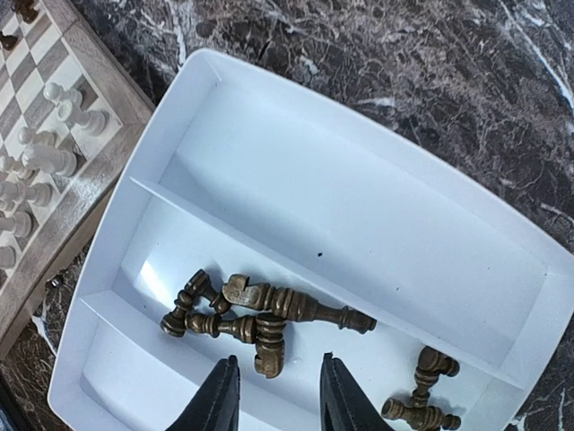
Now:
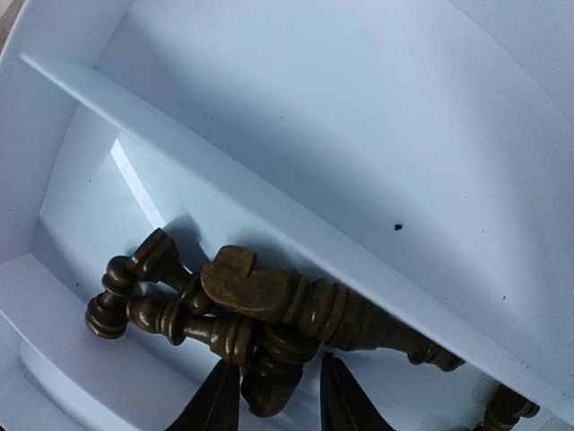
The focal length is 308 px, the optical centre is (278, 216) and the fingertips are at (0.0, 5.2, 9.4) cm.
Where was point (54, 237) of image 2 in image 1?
[130, 278]
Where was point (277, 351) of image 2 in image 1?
[265, 329]
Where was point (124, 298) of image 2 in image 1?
[185, 312]
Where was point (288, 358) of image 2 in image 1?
[271, 330]
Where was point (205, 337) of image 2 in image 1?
[229, 329]
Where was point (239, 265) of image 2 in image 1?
[240, 283]
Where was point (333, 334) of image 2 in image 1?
[287, 312]
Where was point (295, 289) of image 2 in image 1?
[267, 290]
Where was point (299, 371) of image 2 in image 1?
[280, 339]
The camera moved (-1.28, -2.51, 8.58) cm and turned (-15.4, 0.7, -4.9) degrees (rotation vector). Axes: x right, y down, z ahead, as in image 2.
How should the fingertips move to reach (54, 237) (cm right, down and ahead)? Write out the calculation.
In image 1: (130, 278)
Lens distortion: too large to triangulate
Estimated depth ≈ 9.6 cm
Right of the camera ≈ -8.6 cm
Down from the camera ≈ 0.8 cm
From the fingertips = (right, down, depth) − fingertips = (-8.6, 0.8, 9.6) − (0.0, 5.2, 9.4) = (-8.6, -4.4, 0.2) cm
Would closing now pinch that exact spot? no
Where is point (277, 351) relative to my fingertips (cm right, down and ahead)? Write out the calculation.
In image 1: (265, 329)
Lens distortion: small
Corrected for the turn = (265, 329) rotated by (15.4, -0.7, 4.9) degrees = (256, 240)
Shift in y = 240 − 351 = -111 px
Pixels from centre = 240 − 216 = 24 px
Depth = (focal length × move down − pixels from centre × move ahead) / shift = (308 × (-2.51) − 24 × 8.58) / (-111) = (-773.08 − 205.92) / (-111) = -979 / (-111) = 8.8 cm
Right of the camera ≈ 0.0 cm
Down from the camera ≈ 4.1 cm
From the fingertips = (right, down, depth) − fingertips = (0.0, 4.1, 8.8) − (0.0, 5.2, 9.4) = (0.0, -1.1, -0.6) cm
Would closing now pinch that exact spot? maybe
